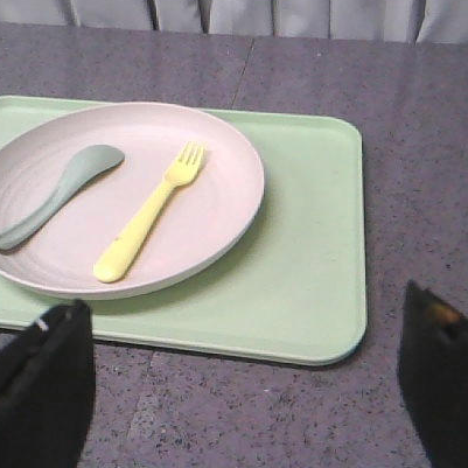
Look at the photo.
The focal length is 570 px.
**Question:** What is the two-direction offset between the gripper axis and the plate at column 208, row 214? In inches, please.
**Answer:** left: 1.0in, down: 4.3in

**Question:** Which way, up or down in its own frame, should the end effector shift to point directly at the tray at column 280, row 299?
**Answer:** down

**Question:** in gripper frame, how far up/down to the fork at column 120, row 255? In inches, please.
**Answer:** down: 4.7in

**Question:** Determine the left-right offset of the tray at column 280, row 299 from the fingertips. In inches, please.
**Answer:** right: 1.1in

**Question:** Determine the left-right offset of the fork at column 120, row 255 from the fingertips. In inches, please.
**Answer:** left: 3.3in

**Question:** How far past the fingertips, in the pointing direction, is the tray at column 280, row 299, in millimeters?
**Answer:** approximately 234mm

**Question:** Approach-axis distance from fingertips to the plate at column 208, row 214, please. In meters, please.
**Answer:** approximately 0.316m

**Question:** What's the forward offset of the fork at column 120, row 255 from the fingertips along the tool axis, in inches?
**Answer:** approximately 10.4in

